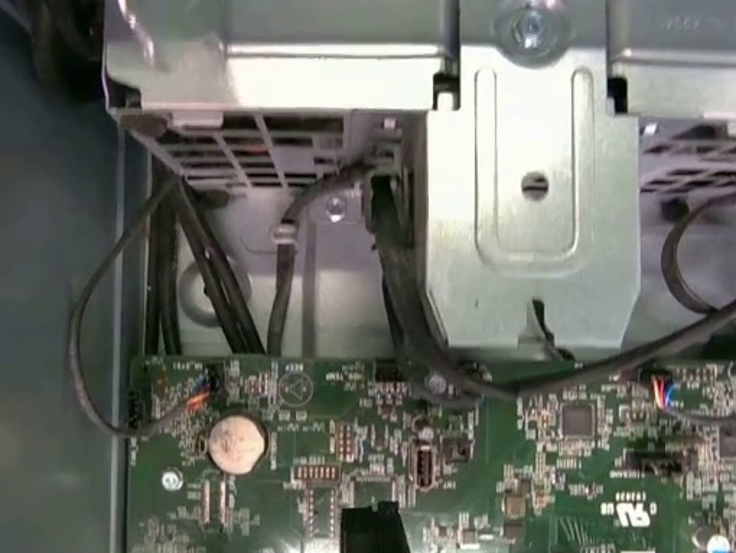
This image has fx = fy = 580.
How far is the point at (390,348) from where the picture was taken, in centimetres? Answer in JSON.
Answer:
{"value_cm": 22.0}
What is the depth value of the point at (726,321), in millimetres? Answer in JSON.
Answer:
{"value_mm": 196}
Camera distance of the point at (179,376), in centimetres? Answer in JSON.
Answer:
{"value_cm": 20.2}
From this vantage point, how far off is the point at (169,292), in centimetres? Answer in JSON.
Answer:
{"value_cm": 21.9}
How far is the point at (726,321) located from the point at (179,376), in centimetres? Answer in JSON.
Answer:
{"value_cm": 18.9}
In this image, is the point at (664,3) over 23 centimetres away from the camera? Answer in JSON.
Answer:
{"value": false}
